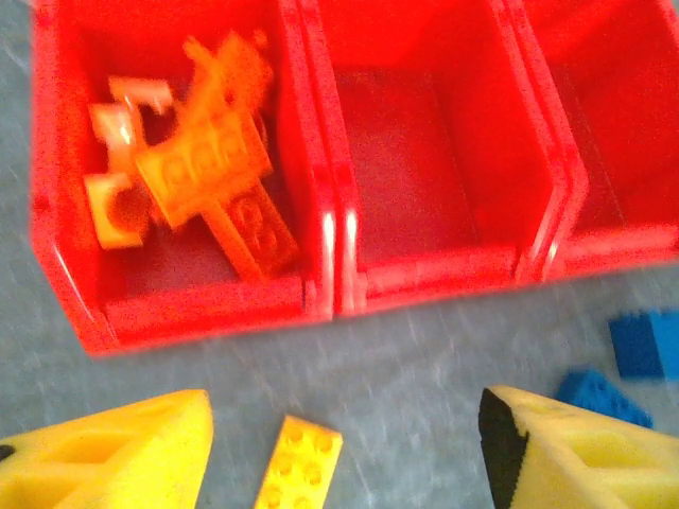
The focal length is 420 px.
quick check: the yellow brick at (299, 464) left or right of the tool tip From what I can see, left.
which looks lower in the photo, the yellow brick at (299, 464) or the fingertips In the photo, the yellow brick at (299, 464) appears lower than the fingertips.
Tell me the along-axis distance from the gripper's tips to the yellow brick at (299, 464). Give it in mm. That'd be 76 millimetres.
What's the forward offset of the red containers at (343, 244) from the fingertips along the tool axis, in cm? About 10.6 centimetres along the axis.
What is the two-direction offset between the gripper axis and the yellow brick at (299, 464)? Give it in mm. You'd move 20 millimetres to the left and 119 millimetres down.
